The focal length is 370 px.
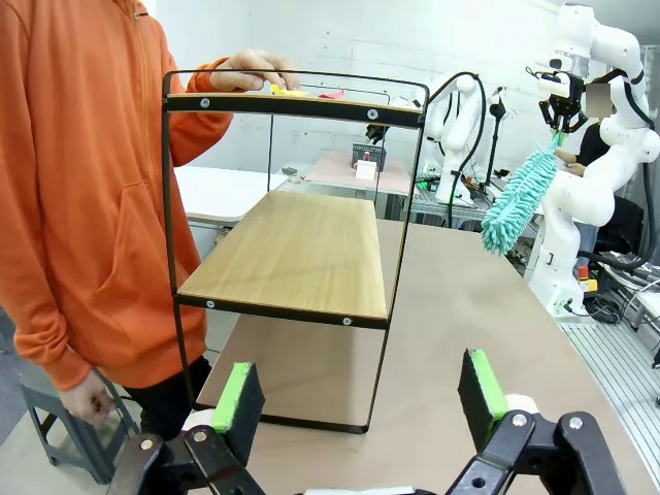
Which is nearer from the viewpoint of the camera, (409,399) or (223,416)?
(223,416)

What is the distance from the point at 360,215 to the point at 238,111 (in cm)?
35.1

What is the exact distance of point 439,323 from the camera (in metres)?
0.623

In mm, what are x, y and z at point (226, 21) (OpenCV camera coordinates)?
(-843, -1852, 2307)

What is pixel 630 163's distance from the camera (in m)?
0.753

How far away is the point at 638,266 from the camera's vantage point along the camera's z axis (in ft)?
3.457

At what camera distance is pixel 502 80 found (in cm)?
308.6

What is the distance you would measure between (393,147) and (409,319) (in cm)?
272.0

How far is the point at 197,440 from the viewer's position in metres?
0.091

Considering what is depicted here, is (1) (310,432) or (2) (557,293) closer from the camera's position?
(1) (310,432)

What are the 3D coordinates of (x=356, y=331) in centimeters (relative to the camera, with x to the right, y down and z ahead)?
(2.9, 10.4, 58.5)

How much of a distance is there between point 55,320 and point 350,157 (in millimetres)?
2320

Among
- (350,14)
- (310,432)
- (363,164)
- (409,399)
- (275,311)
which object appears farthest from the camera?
(350,14)

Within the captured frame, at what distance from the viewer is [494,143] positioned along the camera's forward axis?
7.443 ft

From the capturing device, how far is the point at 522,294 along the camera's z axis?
75.0cm

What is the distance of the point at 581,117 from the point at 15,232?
105.1 cm

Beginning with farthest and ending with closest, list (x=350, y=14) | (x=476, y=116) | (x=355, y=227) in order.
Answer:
(x=350, y=14)
(x=476, y=116)
(x=355, y=227)

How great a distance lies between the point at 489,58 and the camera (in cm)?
300.9

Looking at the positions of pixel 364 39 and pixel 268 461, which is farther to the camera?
pixel 364 39

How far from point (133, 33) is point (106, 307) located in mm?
394

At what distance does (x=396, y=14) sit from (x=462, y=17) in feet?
2.098

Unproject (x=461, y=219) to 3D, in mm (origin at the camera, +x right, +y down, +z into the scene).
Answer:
(692, -264, 1996)

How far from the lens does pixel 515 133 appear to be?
3262mm
